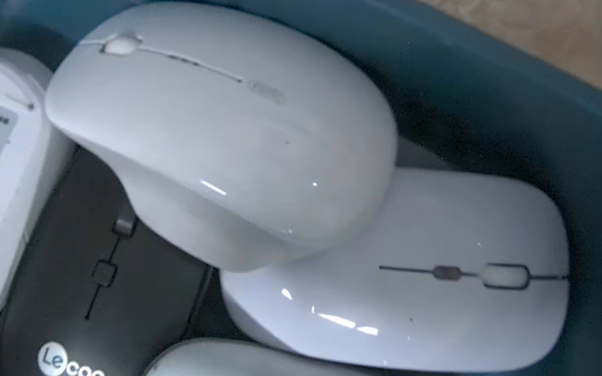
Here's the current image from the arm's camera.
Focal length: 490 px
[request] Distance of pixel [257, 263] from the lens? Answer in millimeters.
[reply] I'd say 144 millimeters.
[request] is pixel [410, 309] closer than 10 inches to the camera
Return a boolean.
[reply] true
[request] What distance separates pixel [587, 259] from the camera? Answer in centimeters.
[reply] 15.5 centimeters from the camera.
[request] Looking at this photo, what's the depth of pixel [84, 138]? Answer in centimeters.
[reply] 13.9 centimeters.
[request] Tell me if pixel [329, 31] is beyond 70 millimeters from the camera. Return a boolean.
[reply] true
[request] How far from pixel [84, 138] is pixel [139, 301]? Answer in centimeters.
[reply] Roughly 5.0 centimeters in a straight line.
